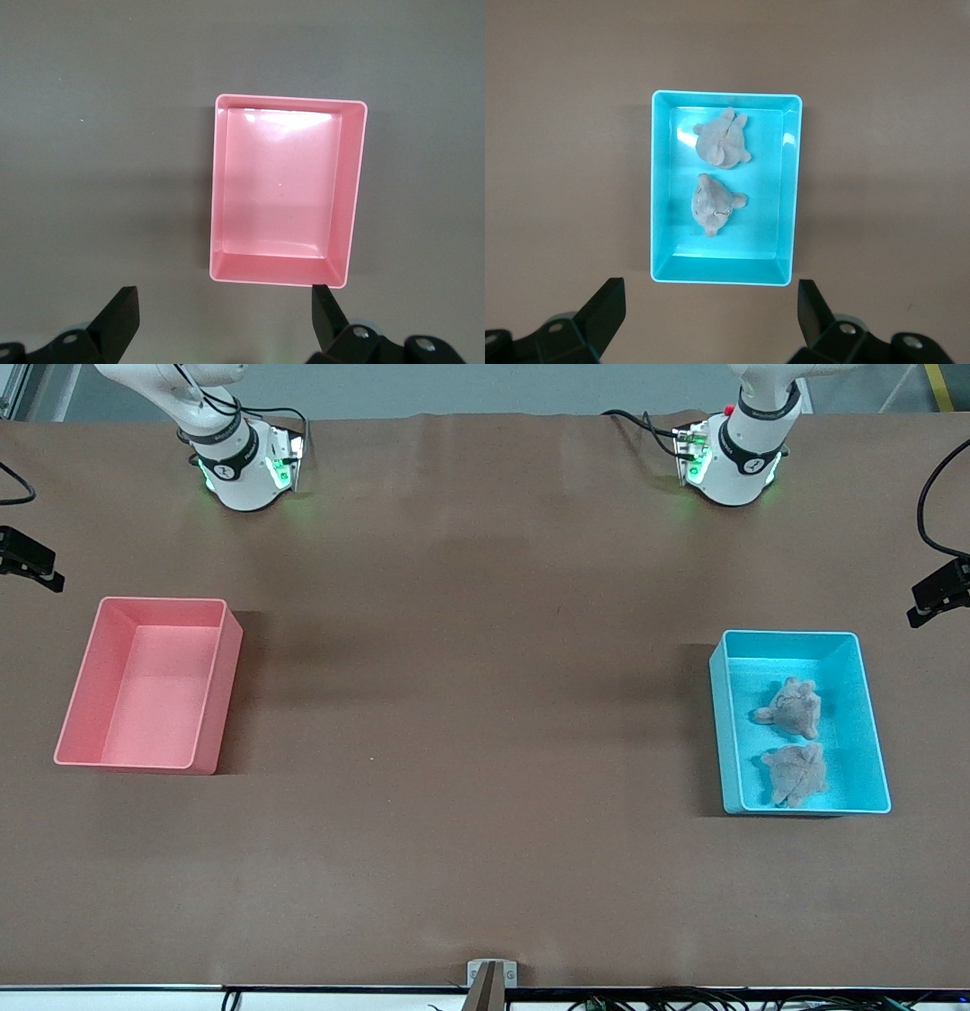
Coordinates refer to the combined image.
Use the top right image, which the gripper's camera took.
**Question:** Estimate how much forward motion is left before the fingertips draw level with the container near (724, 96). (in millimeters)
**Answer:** 331

